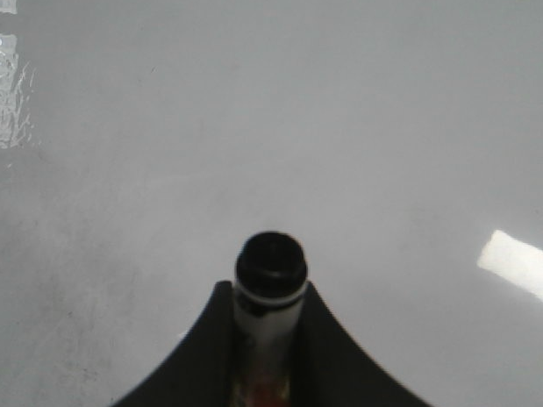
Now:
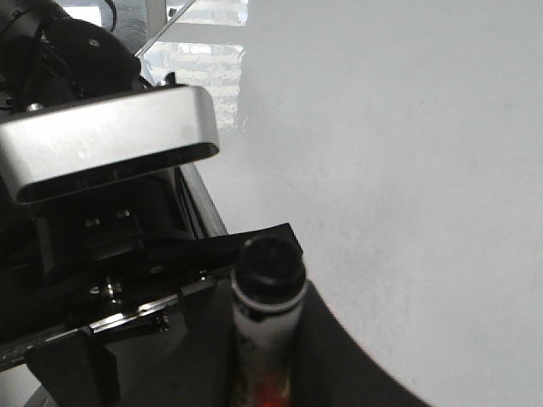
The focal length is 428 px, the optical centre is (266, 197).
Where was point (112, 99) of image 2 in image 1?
moved
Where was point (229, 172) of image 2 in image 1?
out of view
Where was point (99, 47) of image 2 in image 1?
moved
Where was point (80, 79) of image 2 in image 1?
moved
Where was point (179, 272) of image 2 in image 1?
moved
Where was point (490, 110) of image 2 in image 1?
[202, 55]
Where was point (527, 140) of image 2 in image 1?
[236, 83]
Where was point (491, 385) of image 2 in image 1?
hidden
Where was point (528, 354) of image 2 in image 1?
hidden
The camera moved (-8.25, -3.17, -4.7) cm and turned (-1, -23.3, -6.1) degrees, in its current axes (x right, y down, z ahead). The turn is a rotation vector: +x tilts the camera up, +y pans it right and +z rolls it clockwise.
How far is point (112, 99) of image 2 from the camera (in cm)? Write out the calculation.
Same point in image 1: it moved, so can't triangulate
Depth by eye ~ 13.7 cm
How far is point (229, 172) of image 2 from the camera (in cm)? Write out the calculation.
Same point in image 1: out of view, so can't triangulate
Depth by eye ~ 47.5 cm
